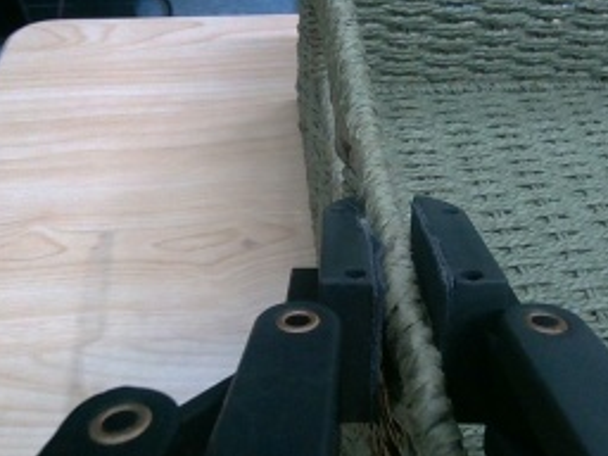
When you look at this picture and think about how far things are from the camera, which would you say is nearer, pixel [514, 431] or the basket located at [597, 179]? Pixel [514, 431].
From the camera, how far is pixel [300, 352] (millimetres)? Approximately 67 mm.
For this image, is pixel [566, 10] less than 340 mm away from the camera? Yes.
